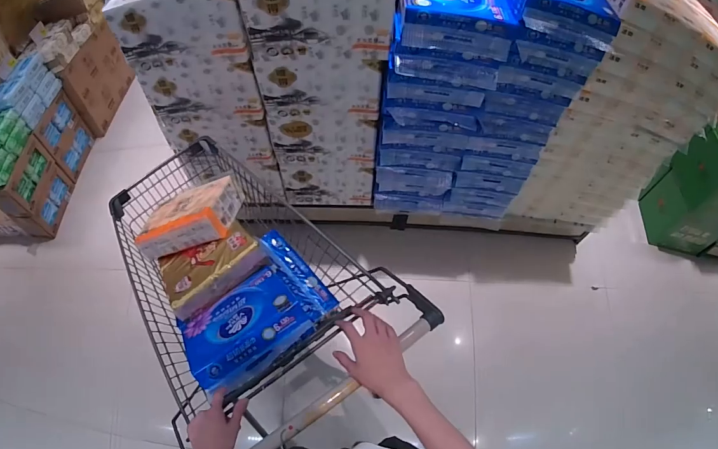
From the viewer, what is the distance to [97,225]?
1.82 m

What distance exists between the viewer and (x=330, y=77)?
3.353 feet

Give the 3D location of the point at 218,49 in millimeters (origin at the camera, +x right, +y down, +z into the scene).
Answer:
(-351, -468, 899)

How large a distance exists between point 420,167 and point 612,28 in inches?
31.04

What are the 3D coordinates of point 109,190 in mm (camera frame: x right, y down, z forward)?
(-1389, -247, 1876)

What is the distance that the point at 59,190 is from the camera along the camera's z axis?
1736 millimetres

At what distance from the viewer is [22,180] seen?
4.655 ft

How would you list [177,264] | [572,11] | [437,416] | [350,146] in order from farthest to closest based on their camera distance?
[350,146] > [177,264] > [572,11] > [437,416]

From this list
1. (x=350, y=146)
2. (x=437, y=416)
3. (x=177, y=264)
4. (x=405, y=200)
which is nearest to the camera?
(x=437, y=416)

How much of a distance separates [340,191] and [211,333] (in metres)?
0.90

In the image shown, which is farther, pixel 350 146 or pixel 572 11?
pixel 350 146

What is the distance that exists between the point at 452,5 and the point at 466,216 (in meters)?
0.92

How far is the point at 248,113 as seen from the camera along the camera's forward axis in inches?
45.25

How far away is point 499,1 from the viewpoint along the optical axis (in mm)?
828

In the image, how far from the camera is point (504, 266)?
174.9 centimetres

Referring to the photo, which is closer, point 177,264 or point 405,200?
point 177,264

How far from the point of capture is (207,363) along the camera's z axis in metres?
0.70

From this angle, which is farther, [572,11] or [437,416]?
[572,11]

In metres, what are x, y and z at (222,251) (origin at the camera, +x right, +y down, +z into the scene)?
(-0.330, 0.059, 0.910)

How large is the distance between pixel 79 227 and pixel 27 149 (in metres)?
0.56

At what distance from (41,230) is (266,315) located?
1788mm

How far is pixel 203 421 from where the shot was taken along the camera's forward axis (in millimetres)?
544

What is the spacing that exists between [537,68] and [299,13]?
608mm
